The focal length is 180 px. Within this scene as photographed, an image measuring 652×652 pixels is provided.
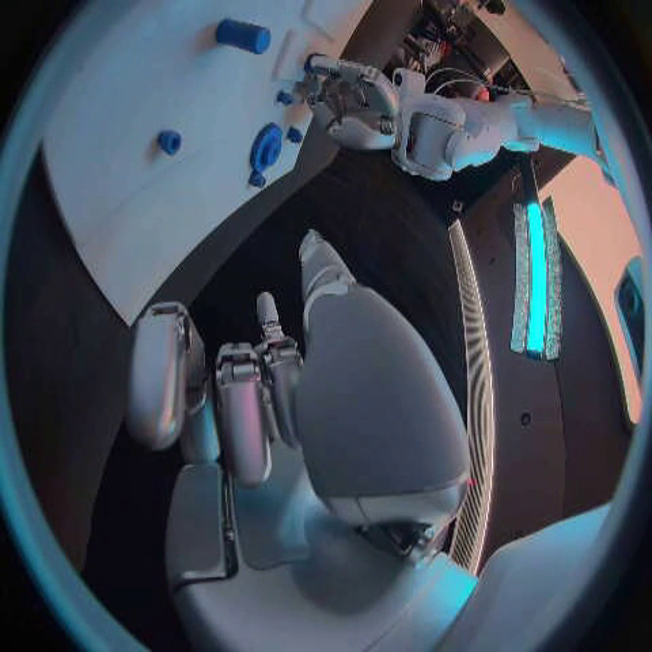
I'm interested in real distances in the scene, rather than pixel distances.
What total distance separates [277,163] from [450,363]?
1522mm

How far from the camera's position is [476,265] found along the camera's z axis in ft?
5.39

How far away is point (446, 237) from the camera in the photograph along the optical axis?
211.2 cm

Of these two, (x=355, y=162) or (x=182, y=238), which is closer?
(x=182, y=238)

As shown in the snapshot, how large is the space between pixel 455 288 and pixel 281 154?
2121 mm

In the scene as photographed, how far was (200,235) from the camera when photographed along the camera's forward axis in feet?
0.67

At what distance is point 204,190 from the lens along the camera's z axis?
161 millimetres

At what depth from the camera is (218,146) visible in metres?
0.14

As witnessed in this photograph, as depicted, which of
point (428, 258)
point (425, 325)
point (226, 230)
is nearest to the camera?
point (226, 230)

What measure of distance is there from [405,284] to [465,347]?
914mm

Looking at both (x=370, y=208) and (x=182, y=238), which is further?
(x=370, y=208)

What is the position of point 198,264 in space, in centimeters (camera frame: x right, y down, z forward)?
(-19.3, -7.8, 24.7)

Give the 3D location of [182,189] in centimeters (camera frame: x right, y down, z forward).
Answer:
(-13.4, -10.6, 12.9)

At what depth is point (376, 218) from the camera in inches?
51.00

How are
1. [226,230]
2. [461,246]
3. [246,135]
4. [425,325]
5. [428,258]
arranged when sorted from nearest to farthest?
[246,135] < [226,230] < [425,325] < [428,258] < [461,246]

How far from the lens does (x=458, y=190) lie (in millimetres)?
2041

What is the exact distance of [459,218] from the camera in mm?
2201

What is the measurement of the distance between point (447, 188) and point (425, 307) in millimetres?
2138

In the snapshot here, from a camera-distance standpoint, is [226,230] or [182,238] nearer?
[182,238]

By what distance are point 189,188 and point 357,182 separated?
1.55 metres

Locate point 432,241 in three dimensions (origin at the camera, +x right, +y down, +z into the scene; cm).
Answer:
(125.7, -76.4, 175.4)

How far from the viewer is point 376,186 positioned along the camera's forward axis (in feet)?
4.92

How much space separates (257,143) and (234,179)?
0.165 ft
